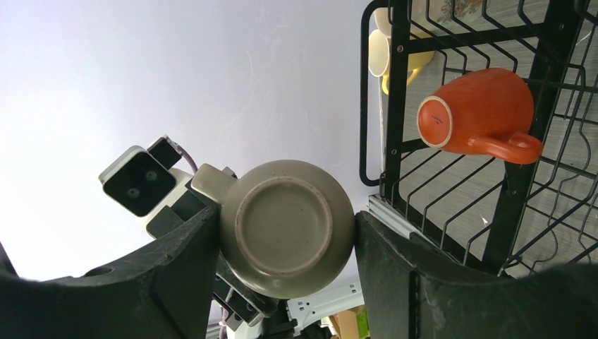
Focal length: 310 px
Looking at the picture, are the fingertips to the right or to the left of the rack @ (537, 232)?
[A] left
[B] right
A
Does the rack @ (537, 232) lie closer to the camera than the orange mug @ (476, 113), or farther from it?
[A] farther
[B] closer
A
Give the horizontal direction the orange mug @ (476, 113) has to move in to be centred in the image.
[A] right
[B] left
B
